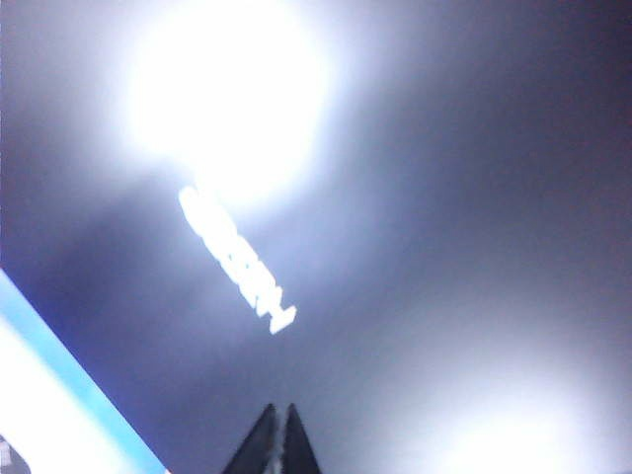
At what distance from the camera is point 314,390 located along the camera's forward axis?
15.4 cm

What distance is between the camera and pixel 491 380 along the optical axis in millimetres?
146

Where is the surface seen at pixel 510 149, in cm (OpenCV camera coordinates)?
(5.3, -2.4, 12.8)

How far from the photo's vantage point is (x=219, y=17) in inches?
5.09

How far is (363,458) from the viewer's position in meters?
0.158

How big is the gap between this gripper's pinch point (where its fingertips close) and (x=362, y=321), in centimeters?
5.6

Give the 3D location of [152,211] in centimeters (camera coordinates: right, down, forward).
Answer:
(-5.5, -0.8, 14.6)

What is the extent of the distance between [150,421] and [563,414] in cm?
14.1

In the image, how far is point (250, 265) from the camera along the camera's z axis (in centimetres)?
14.6

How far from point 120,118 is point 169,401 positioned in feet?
0.322

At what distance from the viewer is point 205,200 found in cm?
14.3

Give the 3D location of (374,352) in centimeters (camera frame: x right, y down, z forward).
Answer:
(1.8, 3.8, 14.8)

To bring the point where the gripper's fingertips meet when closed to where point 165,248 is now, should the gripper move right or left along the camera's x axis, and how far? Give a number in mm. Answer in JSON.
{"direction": "left", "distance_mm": 43}

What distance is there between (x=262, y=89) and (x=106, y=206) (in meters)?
0.064

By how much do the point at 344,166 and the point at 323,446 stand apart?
98 mm

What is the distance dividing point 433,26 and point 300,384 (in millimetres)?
118

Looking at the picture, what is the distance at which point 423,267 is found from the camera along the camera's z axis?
0.139 meters

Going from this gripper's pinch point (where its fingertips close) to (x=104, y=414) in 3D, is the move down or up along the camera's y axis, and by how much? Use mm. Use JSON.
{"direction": "down", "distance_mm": 28}

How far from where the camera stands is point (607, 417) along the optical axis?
0.472ft

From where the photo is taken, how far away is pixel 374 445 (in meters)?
0.157

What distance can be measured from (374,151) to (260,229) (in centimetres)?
4.3

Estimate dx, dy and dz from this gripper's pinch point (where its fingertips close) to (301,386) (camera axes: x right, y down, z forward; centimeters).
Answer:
(0.2, 1.5, 5.9)
